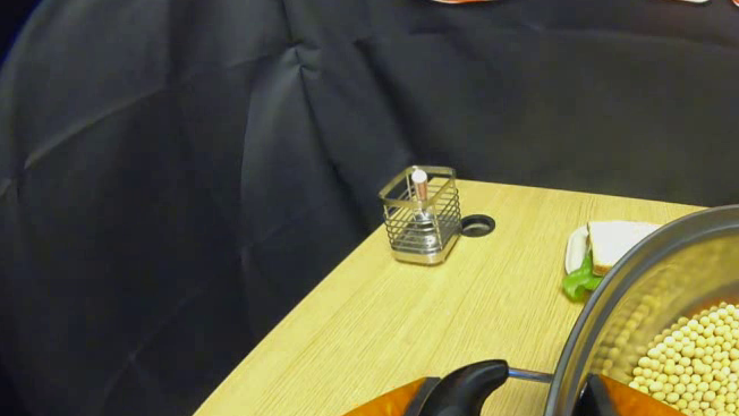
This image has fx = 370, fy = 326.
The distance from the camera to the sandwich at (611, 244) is 14 in.
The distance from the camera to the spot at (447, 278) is 18 in.
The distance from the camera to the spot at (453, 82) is 24 in.
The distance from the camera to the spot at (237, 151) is 26 in.
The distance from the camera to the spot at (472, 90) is 24 in.
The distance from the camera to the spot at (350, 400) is 12 in.
